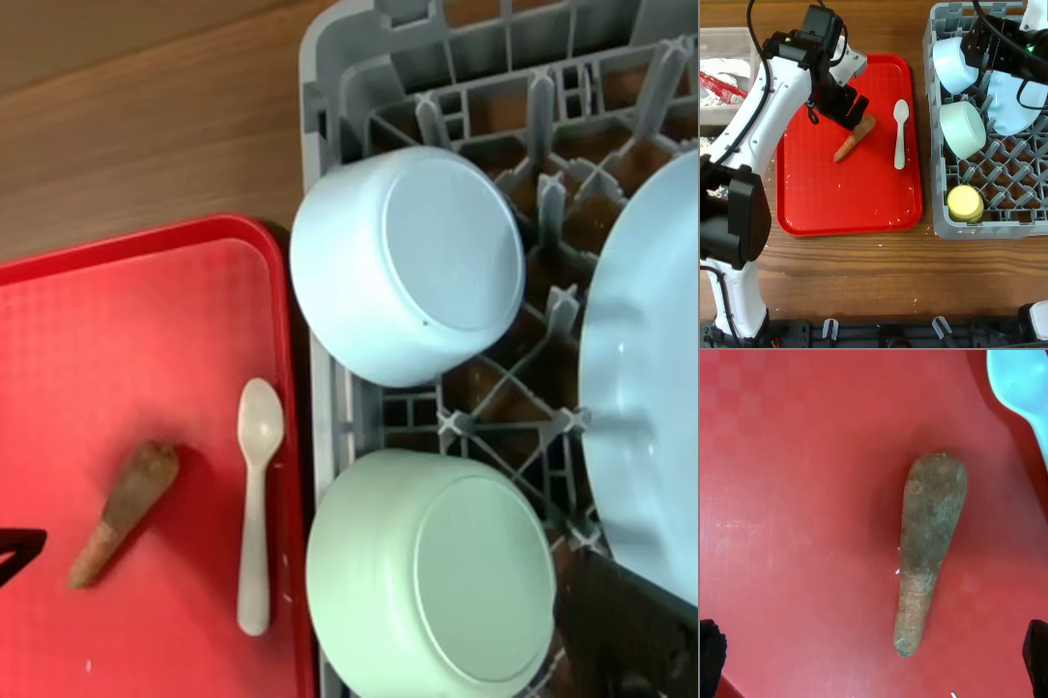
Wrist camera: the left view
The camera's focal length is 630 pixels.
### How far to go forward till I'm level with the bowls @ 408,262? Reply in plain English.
The forward distance from the fingertips along the approach axis to the bowls @ 408,262 is 7.4 in.

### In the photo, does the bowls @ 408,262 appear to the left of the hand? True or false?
false

